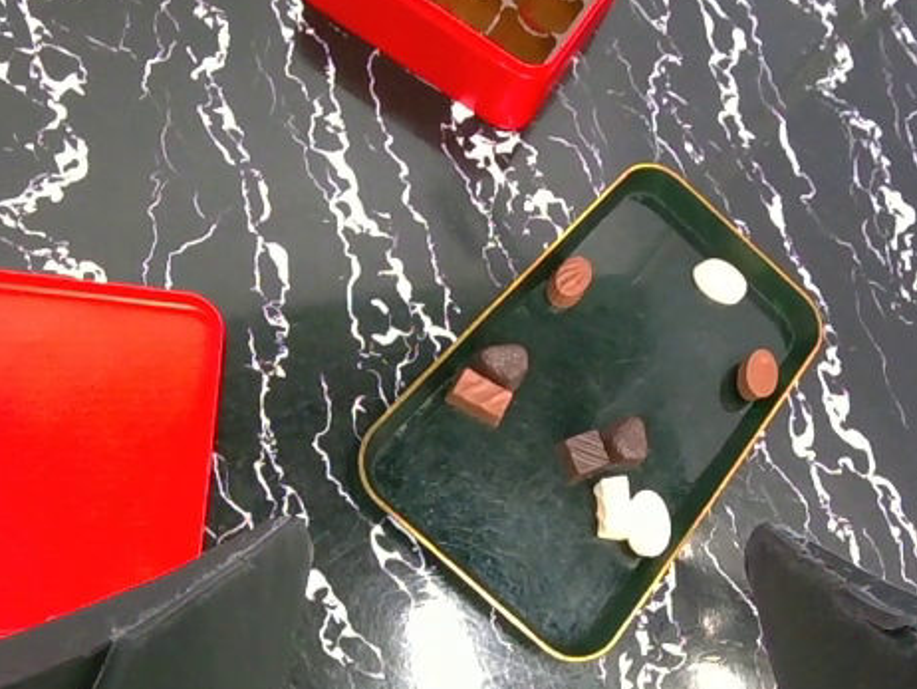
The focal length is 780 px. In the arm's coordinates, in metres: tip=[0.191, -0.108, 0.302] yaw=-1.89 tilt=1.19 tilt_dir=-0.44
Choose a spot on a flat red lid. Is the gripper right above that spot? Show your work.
Flat red lid: at (40, 455)
Going straight down, the gripper lands at: (366, 631)
Gap right in the picture ≈ -0.171 m
Gap up in the picture ≈ 0.079 m
Picture right, in the arm's axes = (cos(yaw), sin(yaw)) = (cos(-1.89), sin(-1.89)) = (-0.314, -0.949)
Picture up, in the arm's axes = (-sin(yaw), cos(yaw)) = (0.949, -0.314)
Move = gap right · picture right + gap up · picture up = -0.171 · (-0.314, -0.949) + 0.079 · (0.949, -0.314) = (0.129, 0.137) m
Target = tip + move = (0.191, -0.108) + (0.129, 0.137) = (0.320, 0.029) m
Distance to move = √(0.129² + 0.137²) = 0.188 m
Lined up (within 0.02 m)? 0.188 ≥ 0.02, so no
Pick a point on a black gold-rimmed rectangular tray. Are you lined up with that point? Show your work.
Black gold-rimmed rectangular tray: at (459, 503)
Going straight down, the gripper lands at: (366, 631)
Gap right in the picture ≈ 0.047 m
Gap up in the picture ≈ 0.074 m
Picture right, in the arm's axes = (cos(yaw), sin(yaw)) = (cos(-1.89), sin(-1.89)) = (-0.314, -0.949)
Picture up, in the arm's axes = (-sin(yaw), cos(yaw)) = (0.949, -0.314)
Move = gap right · picture right + gap up · picture up = 0.047 · (-0.314, -0.949) + 0.074 · (0.949, -0.314) = (0.055, -0.068) m
Target = tip + move = (0.191, -0.108) + (0.055, -0.068) = (0.246, -0.176) m
Distance to move = √(0.055² + (-0.068)²) = 0.087 m
Lined up (within 0.02 m)? 0.087 ≥ 0.02, so no
